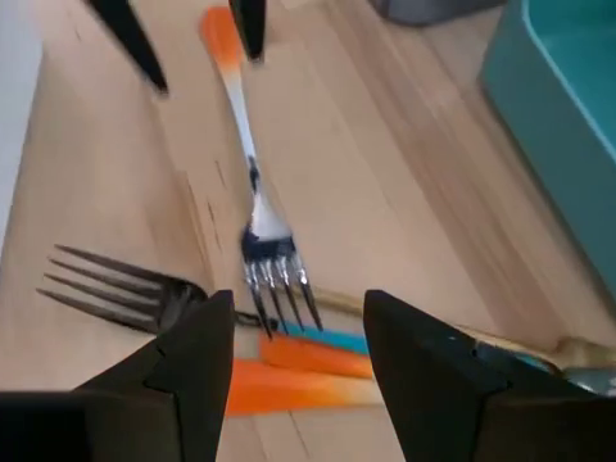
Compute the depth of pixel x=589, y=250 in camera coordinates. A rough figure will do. About 0.20 m.
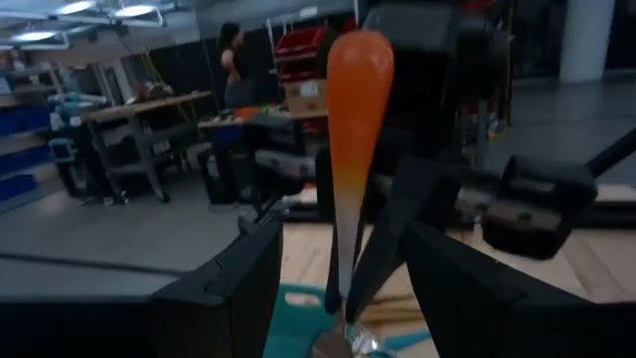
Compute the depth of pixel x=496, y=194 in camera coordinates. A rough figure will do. About 0.16 m.
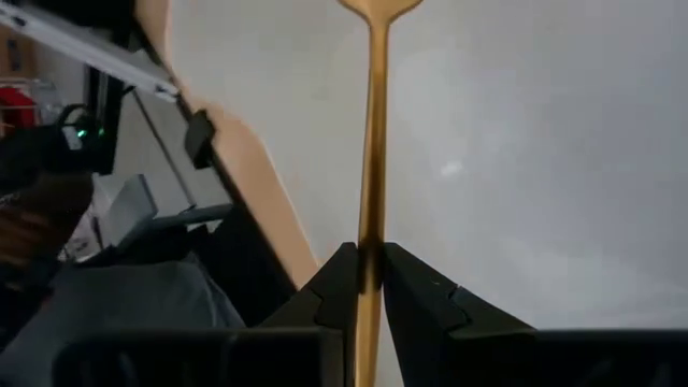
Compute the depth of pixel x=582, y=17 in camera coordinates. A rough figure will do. About 0.12 m.
